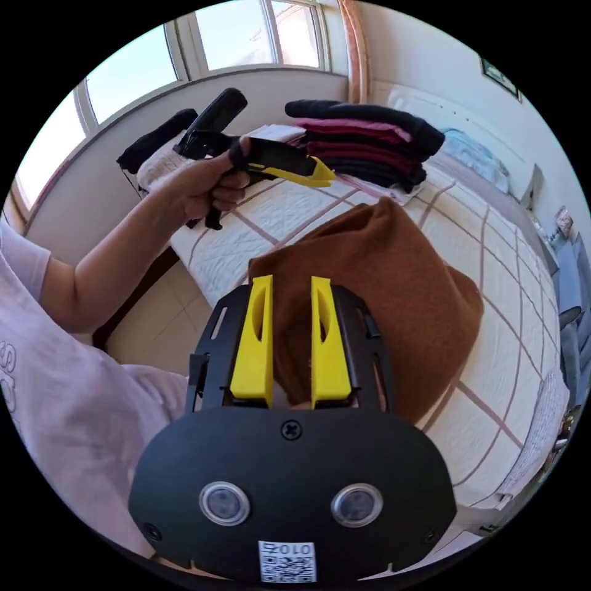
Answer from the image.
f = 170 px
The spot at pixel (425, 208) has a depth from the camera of 29.2 cm.
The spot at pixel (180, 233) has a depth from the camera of 34.6 cm.
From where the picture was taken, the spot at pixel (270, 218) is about 29.2 cm away.
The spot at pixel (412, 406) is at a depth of 13.9 cm.
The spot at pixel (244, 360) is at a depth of 7.0 cm.
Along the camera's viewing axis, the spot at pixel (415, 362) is 15.2 cm out.
